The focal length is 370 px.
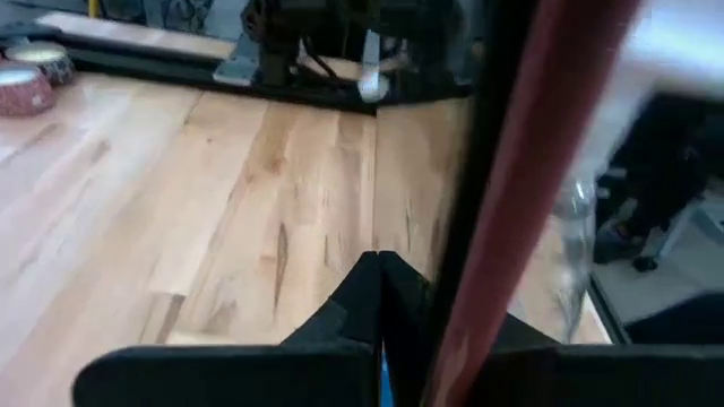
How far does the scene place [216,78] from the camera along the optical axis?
0.51 m

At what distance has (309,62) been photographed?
580 millimetres

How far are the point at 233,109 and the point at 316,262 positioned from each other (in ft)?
0.91

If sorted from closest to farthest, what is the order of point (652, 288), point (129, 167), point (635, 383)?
point (635, 383)
point (129, 167)
point (652, 288)

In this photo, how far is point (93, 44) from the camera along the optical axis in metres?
0.53

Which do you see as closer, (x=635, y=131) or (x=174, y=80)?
(x=174, y=80)

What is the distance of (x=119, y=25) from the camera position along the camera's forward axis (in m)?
0.61

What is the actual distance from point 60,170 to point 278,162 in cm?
21.5

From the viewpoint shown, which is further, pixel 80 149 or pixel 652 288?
pixel 652 288

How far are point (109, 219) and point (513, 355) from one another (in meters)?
0.38

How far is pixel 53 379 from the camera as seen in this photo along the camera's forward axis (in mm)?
231

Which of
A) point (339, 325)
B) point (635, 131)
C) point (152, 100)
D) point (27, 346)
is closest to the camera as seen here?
point (339, 325)

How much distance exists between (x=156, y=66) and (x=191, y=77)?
5.7 cm

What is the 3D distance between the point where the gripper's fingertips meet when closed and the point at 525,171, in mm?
70

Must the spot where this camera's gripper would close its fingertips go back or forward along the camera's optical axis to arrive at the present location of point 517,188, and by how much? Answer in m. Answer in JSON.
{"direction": "back", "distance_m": 0.065}

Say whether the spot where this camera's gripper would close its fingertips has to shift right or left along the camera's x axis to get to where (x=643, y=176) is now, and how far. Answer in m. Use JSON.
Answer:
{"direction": "right", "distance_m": 0.453}

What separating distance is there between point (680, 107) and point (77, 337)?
2.578 feet

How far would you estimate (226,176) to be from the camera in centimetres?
39.7

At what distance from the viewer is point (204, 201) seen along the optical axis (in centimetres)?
36.5

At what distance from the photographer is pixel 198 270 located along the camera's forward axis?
1.007 feet

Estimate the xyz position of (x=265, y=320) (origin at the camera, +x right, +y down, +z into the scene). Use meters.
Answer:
(-0.078, 0.088, 0.285)

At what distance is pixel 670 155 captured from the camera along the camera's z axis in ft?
1.92

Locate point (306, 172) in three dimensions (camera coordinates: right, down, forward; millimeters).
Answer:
(-69, -40, 426)

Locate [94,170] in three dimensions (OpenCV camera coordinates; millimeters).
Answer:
(-276, -38, 370)

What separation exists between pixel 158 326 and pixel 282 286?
9.4cm

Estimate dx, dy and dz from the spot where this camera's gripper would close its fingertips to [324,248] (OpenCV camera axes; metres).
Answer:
(-0.049, 0.020, 0.238)

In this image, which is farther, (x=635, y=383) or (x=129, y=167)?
(x=129, y=167)
